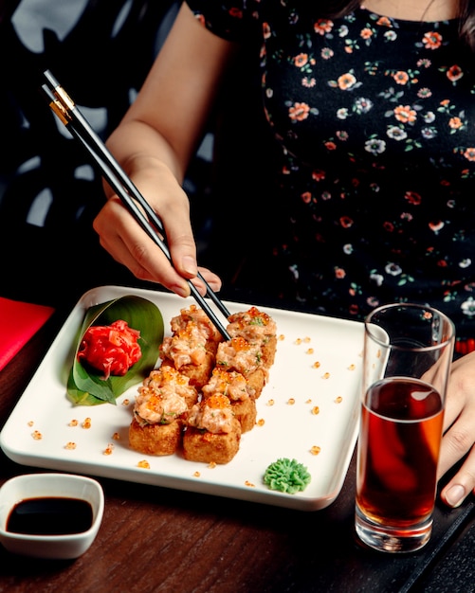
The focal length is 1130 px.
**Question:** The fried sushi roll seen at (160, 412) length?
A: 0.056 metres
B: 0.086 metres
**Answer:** A

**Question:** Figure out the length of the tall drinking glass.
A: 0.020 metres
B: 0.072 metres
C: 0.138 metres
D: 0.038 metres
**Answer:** C

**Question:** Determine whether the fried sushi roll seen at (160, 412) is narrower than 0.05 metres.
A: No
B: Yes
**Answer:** B

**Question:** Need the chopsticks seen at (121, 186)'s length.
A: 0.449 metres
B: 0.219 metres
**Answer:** B

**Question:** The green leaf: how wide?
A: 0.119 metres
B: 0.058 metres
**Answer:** B

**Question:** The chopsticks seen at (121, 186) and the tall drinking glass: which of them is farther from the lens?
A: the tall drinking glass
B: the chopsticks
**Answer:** B

